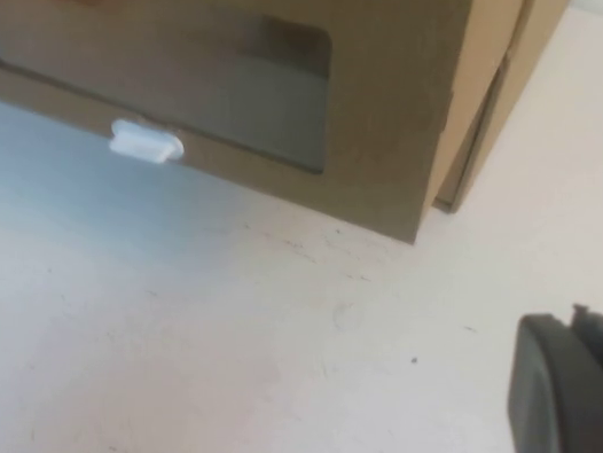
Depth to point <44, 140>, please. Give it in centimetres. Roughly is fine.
Close to 56 cm.
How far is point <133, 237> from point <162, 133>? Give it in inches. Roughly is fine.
Somewhere around 8 in.
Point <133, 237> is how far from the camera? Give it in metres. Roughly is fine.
Looks like 0.50 m.
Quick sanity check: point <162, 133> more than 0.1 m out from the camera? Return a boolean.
true
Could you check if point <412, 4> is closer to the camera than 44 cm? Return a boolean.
true
